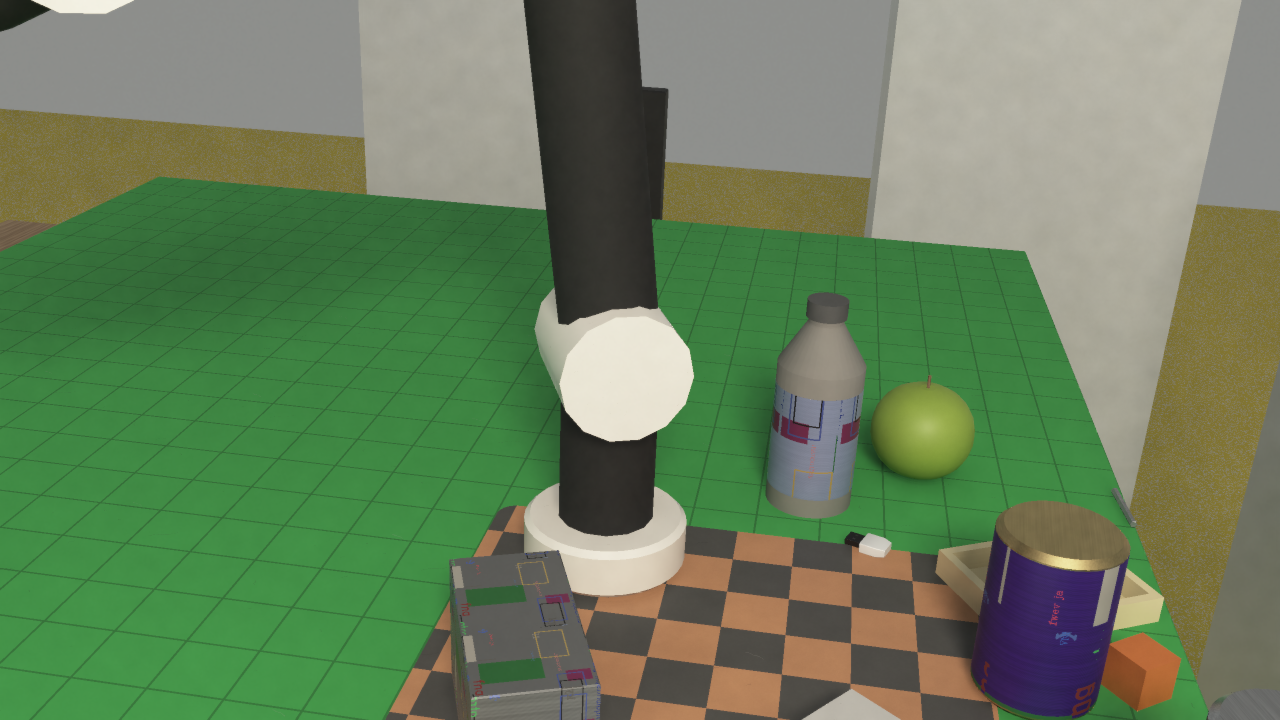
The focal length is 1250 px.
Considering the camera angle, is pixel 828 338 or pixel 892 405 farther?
pixel 892 405

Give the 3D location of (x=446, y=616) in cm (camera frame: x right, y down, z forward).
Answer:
(-12.4, 16.4, 79.9)

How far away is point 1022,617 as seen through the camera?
704mm

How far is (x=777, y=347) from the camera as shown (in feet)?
4.086

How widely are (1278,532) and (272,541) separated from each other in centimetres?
123.7

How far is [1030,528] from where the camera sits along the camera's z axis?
71.3 cm

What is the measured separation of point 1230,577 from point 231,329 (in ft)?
4.340

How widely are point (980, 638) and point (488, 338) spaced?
25.02 inches

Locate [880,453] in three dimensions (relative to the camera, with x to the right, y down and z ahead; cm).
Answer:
(18.9, 7.4, 98.6)

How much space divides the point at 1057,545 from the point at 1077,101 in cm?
166.2

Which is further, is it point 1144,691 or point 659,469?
point 659,469

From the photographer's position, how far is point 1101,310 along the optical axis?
2304mm

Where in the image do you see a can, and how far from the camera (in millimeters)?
(1048, 609), 694 millimeters

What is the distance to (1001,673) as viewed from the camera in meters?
0.724

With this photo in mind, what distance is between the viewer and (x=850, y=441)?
0.920m

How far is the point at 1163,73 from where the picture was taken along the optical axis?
213.2 centimetres

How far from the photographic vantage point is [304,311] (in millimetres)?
1283

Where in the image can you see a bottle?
[816,414]

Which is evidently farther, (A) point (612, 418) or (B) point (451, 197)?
(B) point (451, 197)
